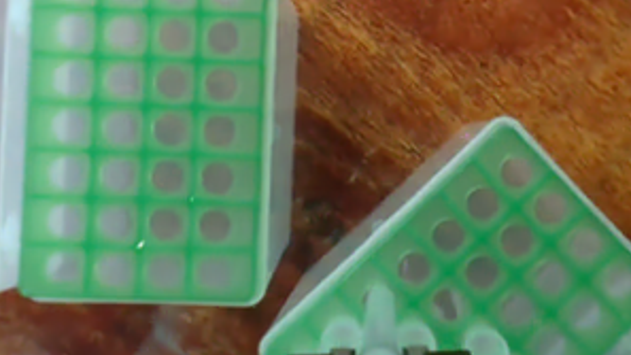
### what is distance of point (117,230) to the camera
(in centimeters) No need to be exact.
approx. 35 cm

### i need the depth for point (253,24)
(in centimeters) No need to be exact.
approx. 34 cm

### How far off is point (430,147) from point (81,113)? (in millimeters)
approx. 187 mm

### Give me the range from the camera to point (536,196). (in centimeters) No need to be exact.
approx. 34 cm

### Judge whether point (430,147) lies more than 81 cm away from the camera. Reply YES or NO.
NO

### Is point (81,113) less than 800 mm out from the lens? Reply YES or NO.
YES

